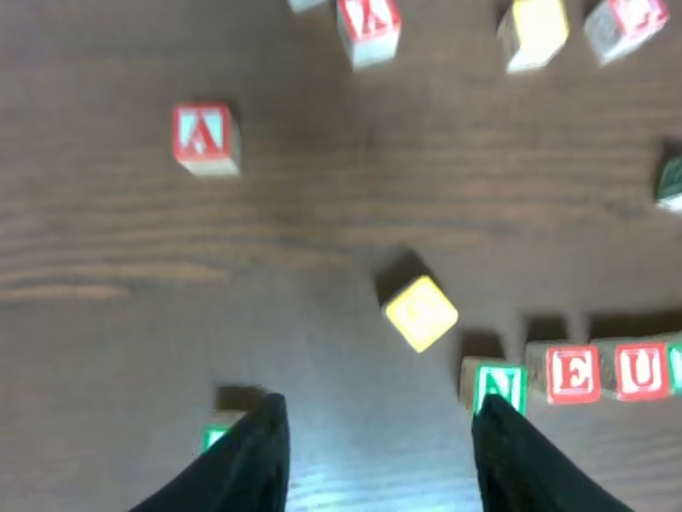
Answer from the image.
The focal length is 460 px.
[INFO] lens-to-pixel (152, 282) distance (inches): 11.1
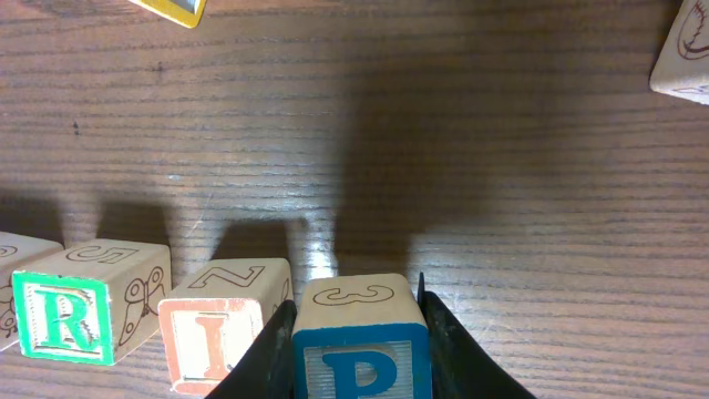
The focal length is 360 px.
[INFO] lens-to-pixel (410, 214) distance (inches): 4.6
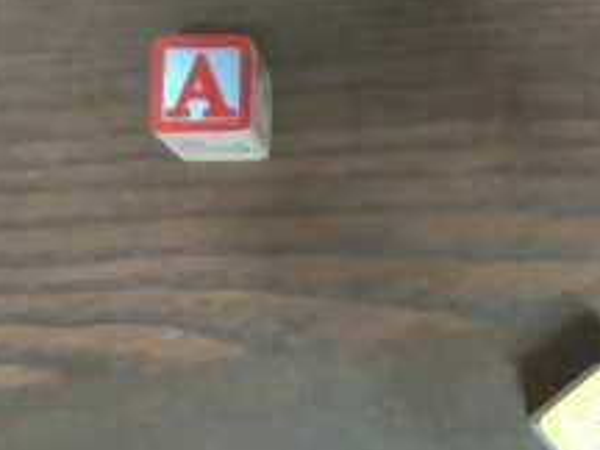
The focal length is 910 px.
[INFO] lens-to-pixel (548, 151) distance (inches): 11.5
